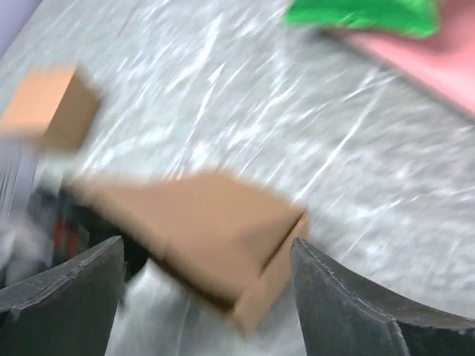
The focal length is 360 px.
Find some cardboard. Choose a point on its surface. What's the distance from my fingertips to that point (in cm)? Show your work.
Where the fingertips would meet: at (206, 247), depth ≈ 14.9 cm
Cardboard: at (53, 105), depth ≈ 47.9 cm
Forward = object depth − fingertip depth = 47.9 − 14.9 = 33.0 cm
Right of the fingertips ≈ -21.8 cm
Down from the fingertips ≈ -15.0 cm
Distance = √(forward² + right² + down²) = √(33.0² + (-21.8)² + (-15.0)²) = 42.3 cm
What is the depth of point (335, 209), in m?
0.357
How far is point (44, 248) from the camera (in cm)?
21.4
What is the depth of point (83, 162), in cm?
49.9
